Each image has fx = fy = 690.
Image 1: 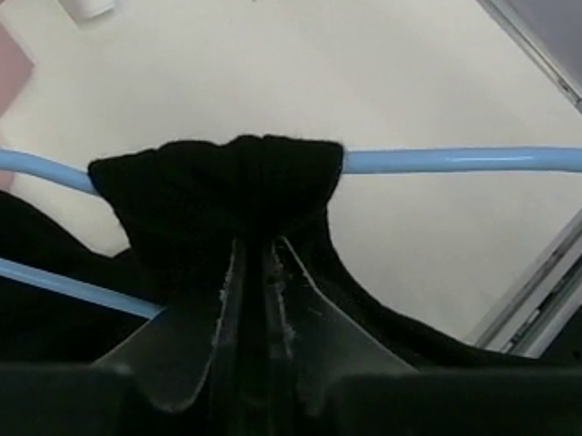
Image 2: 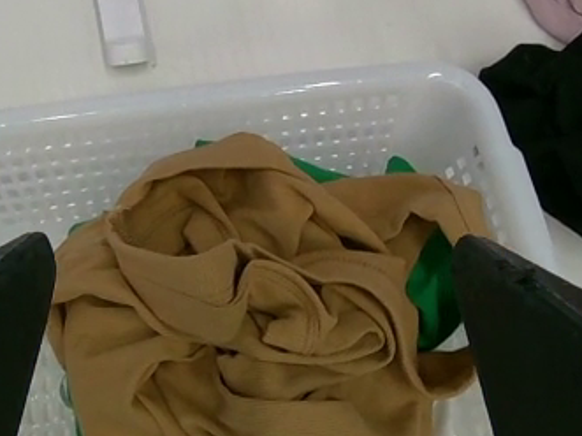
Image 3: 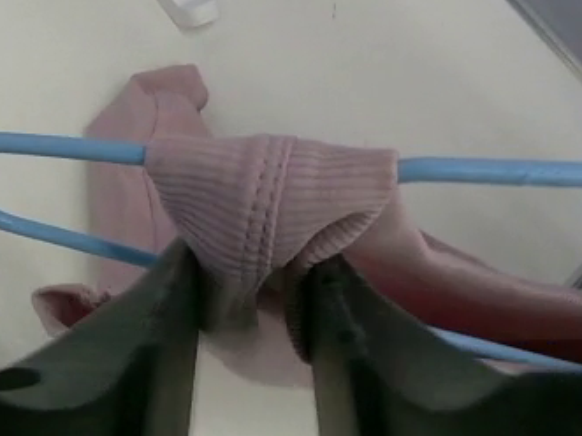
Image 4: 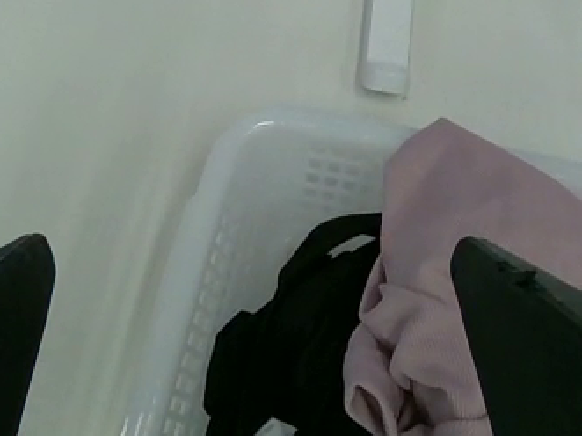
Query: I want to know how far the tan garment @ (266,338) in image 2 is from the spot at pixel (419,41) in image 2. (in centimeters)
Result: 30.2
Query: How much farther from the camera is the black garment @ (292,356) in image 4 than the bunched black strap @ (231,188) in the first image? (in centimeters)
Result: 20.0
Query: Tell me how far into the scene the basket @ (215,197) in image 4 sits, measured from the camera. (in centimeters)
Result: 34.4
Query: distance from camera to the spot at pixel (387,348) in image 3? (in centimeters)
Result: 8.9
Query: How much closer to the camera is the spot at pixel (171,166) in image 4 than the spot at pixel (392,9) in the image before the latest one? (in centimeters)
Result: 14.8
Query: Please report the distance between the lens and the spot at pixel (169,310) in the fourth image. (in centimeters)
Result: 32.6
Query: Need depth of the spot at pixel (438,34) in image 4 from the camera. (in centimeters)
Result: 50.0
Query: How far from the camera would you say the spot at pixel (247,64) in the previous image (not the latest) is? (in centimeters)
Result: 53.5
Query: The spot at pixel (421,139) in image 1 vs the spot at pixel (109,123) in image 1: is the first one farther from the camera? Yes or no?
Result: Yes.
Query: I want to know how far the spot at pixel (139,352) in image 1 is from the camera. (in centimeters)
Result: 8.5
